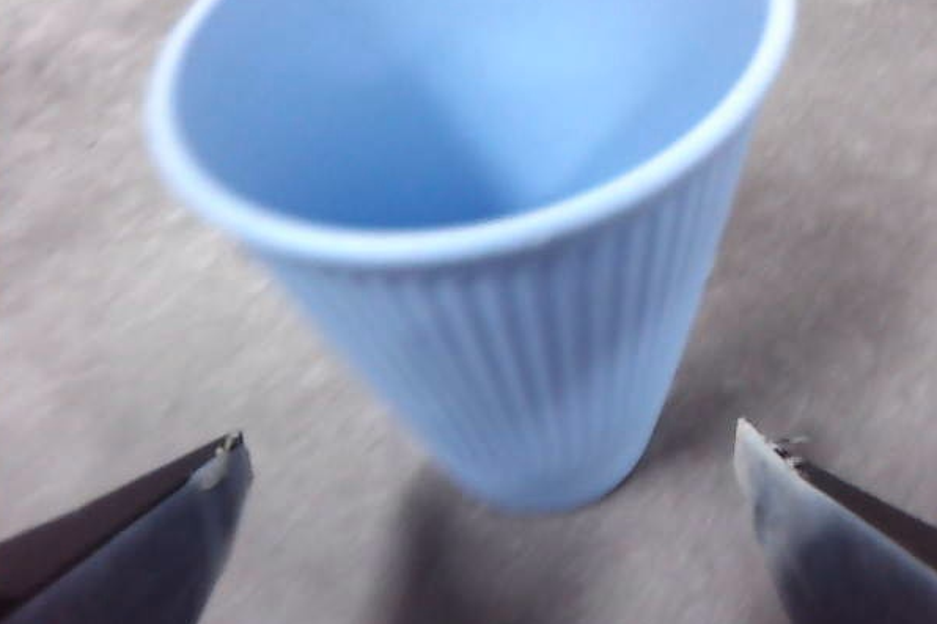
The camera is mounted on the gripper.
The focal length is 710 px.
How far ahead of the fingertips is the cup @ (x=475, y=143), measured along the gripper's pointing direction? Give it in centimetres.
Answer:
approximately 3.3 cm
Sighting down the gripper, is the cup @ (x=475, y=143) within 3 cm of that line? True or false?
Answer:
false
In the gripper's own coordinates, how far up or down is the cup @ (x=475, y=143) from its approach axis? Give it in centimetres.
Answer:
up: 5.3 cm
